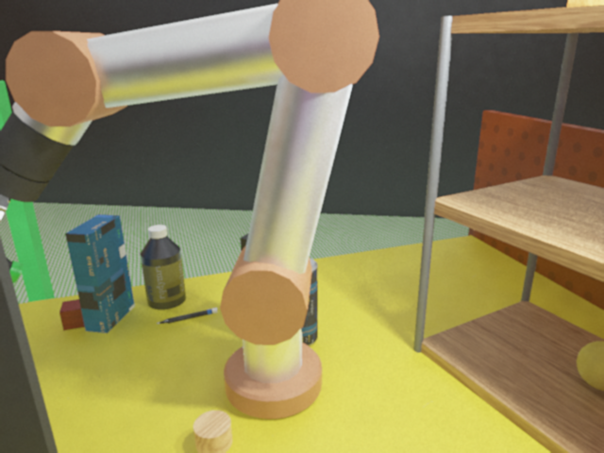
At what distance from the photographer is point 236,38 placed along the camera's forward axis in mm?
464

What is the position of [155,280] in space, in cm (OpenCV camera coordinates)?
(-25.5, 9.4, 81.3)

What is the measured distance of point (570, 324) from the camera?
29.20 inches

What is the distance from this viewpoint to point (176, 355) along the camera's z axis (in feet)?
2.331

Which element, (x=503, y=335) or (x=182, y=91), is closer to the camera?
(x=182, y=91)

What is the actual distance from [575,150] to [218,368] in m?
0.707

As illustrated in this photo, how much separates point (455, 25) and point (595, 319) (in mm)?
557

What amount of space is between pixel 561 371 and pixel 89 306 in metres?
0.707

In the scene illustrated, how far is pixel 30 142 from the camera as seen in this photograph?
0.540 meters

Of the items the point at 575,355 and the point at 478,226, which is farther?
the point at 575,355

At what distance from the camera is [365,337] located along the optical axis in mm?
747

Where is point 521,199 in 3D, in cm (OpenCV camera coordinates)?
(29.0, -3.6, 62.0)

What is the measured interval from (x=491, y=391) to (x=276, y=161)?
0.403 metres

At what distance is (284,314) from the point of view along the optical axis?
1.769ft

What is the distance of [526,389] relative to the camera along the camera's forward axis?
1.982ft

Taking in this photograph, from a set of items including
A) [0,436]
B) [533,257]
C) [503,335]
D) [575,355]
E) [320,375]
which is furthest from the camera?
[533,257]

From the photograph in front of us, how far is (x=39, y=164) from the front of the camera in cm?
55.5
